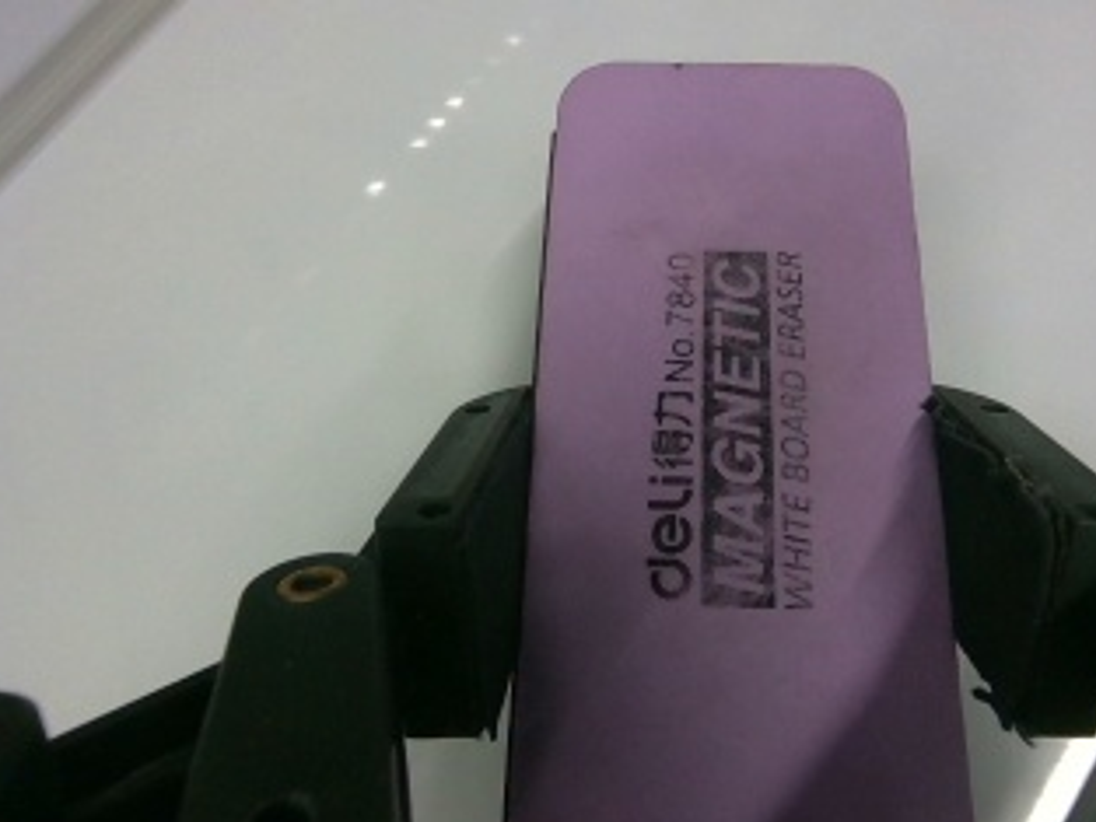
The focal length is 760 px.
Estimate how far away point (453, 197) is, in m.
0.149
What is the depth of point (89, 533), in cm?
13.8
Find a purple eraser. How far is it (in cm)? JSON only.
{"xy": [740, 676], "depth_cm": 7.6}
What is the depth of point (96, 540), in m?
0.137
